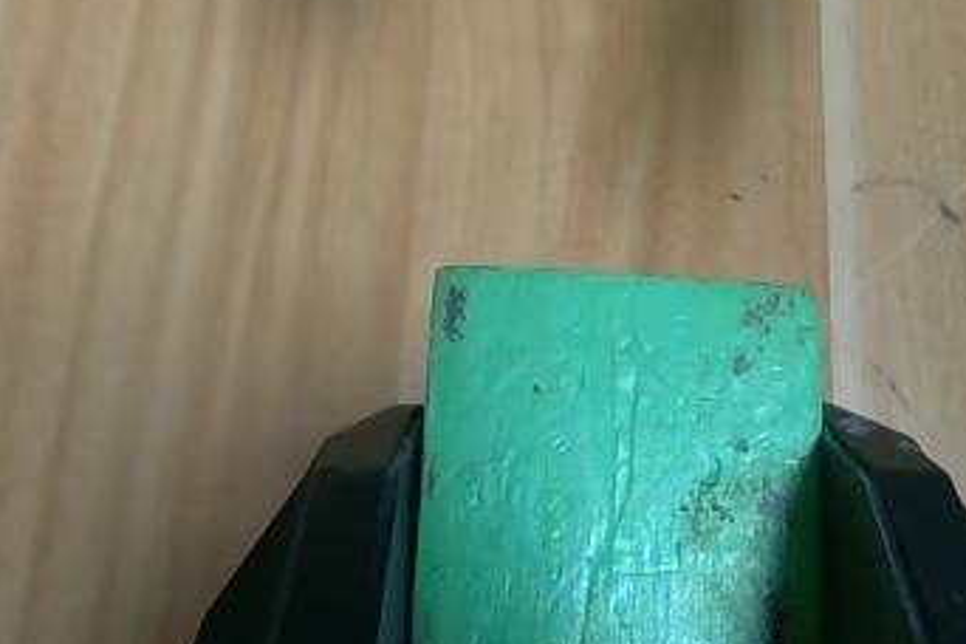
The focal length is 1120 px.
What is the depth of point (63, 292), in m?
0.197
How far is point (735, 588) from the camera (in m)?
0.107
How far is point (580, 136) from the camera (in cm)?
21.7
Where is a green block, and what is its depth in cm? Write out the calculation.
Position in the image: (625, 427)
Endpoints: (423, 466), (815, 486)
Size in pixels = √((815 - 423)² + (486 - 466)²) = 393 px
Physical size ≈ 3.9 cm
Depth = focal length × physical size / size in pixels = 1120 × 3.9 / 393 = 11.1 cm
